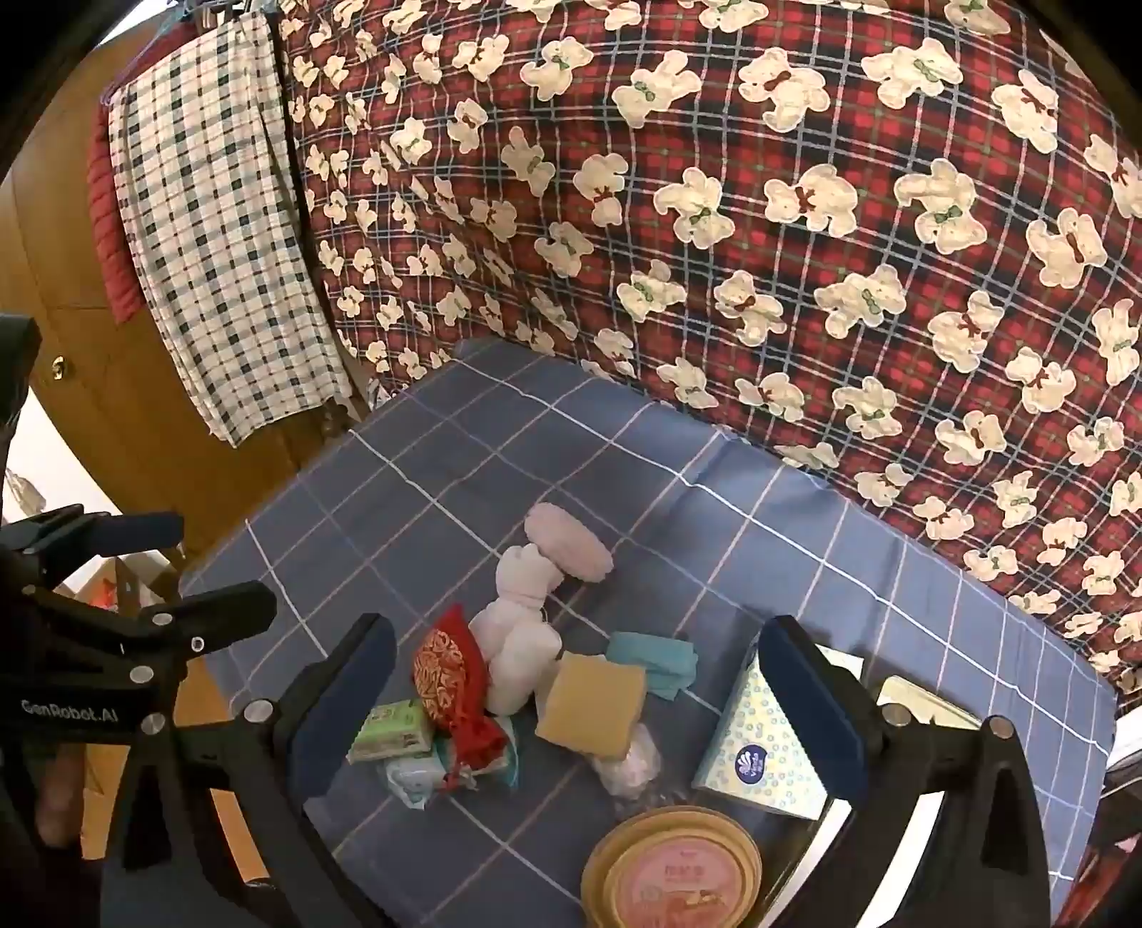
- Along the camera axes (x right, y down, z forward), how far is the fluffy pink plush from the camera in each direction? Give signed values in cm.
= -1.7, 3.0, 33.9
